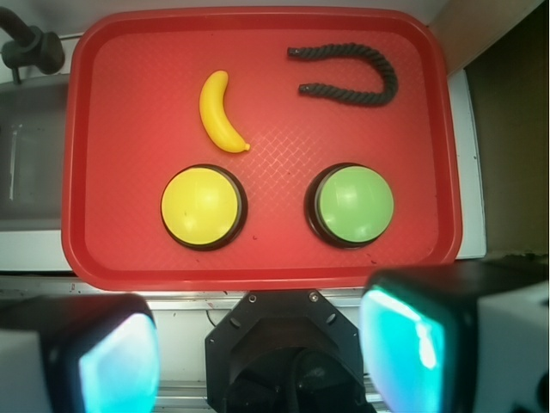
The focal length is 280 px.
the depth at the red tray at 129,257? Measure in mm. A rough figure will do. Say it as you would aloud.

two hundred eighty-three millimetres

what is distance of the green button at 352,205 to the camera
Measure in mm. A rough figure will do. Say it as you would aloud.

two hundred fifty-seven millimetres

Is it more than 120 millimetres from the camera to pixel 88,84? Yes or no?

yes

